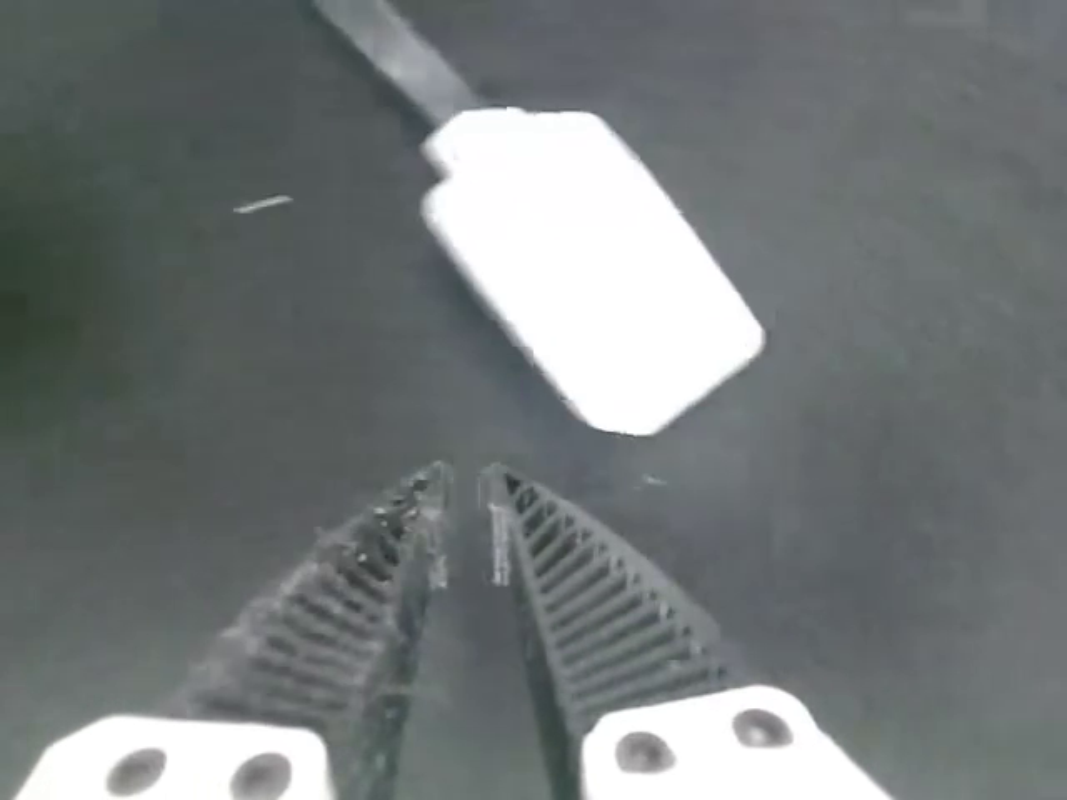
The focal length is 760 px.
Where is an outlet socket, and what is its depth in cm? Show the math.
Pixel: (592, 267)
Edge pixels: (497, 318), (665, 191)
Size in the image = √((665 − 497)² + (318 − 191)²) = 211 px
Actual size ≈ 3.9 cm
Depth = focal length × actual size ÷ size in the image = 760 × 3.9 ÷ 211 = 14.0 cm
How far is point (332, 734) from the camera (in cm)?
7.7
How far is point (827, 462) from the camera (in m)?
0.154
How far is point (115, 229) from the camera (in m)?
0.135
